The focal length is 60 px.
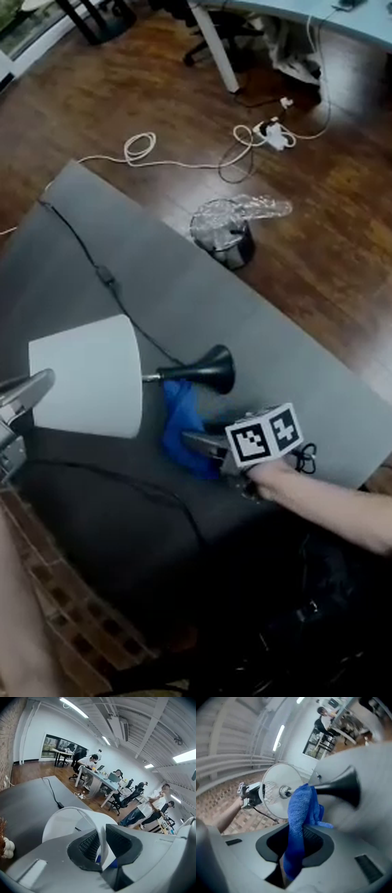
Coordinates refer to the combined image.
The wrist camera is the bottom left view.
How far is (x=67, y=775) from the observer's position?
7.229 ft

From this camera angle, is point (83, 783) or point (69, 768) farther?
point (69, 768)

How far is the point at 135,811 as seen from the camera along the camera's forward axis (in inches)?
47.32

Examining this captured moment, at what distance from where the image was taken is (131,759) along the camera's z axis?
3.48 meters

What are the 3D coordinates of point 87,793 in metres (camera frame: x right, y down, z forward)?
(-0.368, -0.058, 1.941)

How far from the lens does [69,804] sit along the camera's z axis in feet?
1.52

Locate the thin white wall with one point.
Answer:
(101, 838)

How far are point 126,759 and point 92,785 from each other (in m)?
3.41

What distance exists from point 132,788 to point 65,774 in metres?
4.43

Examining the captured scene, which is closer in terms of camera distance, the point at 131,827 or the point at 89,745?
the point at 131,827

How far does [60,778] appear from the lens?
1.86 meters

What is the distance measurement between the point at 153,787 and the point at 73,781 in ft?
17.40

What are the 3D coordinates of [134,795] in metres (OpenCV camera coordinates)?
(0.963, 0.025, 1.386)

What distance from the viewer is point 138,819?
1.21 m

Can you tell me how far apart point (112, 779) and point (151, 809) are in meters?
1.26

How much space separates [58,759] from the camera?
8.611ft

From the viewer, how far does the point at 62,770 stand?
2339 millimetres
